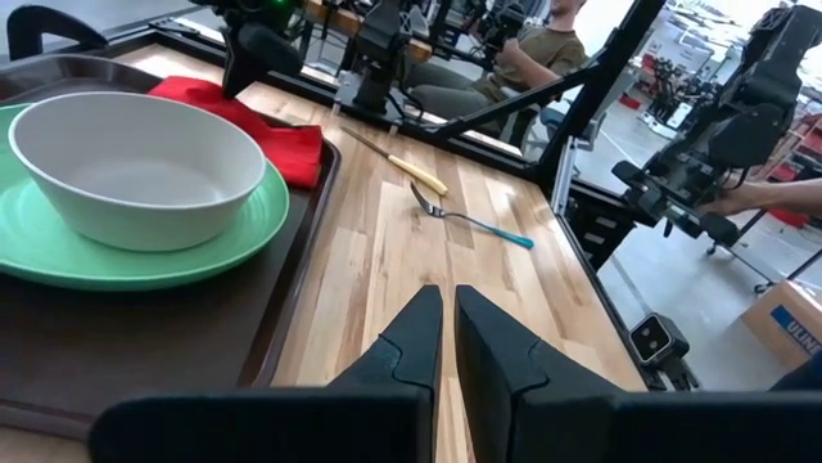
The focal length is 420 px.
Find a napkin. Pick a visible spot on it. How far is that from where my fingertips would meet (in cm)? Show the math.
Where the fingertips would meet: pixel (452, 308), depth: about 11.0 cm
Napkin: pixel (289, 143), depth: about 53.5 cm
Ahead = object depth - fingertip depth = 53.5 - 11.0 = 42.5 cm
Right of the fingertips: about -17.0 cm
Down from the fingertips: about -13.7 cm
Total distance = sqrt(ahead^2 + right^2 + down^2) = sqrt(42.5^2 + (-17.0)^2 + (-13.7)^2) = 47.8 cm
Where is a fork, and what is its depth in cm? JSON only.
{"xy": [434, 211], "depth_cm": 57.6}
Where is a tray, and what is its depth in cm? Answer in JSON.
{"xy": [98, 347], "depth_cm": 26.1}
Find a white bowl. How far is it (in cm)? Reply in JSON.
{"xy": [147, 169], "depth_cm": 38.5}
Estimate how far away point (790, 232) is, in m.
4.409
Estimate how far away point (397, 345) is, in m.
0.072
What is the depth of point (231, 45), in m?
0.467
